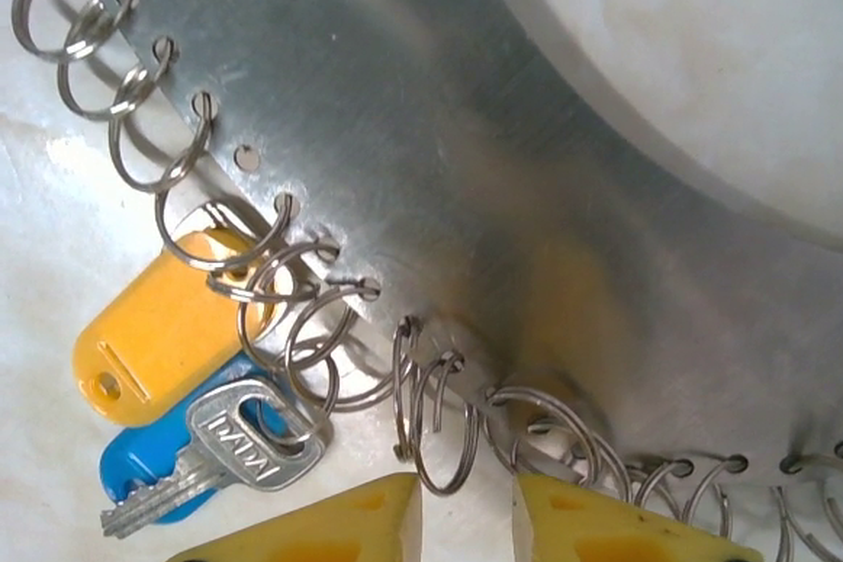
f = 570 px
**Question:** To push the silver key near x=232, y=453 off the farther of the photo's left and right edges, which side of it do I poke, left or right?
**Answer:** left

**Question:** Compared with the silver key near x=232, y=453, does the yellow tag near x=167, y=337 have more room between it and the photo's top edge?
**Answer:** no

